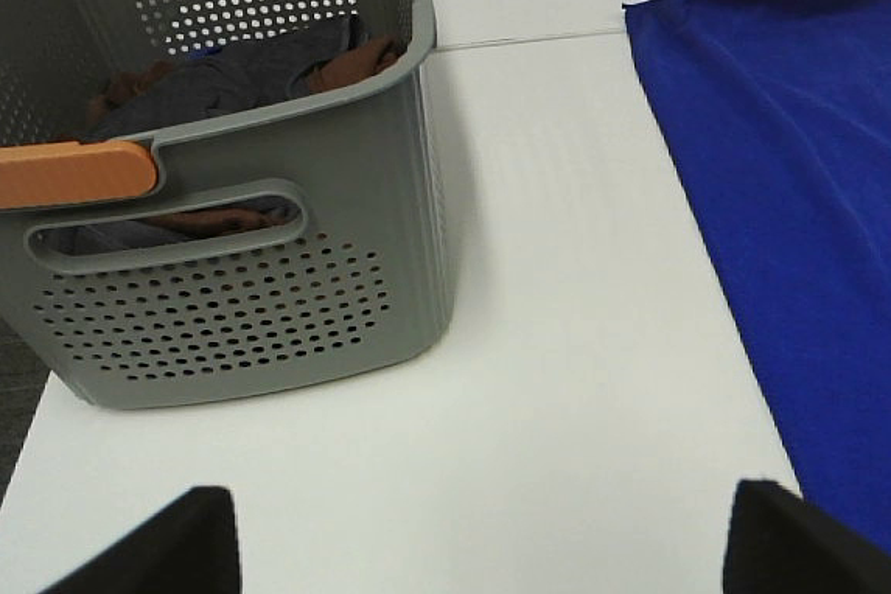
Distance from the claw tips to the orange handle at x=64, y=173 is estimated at 26.1 centimeters.
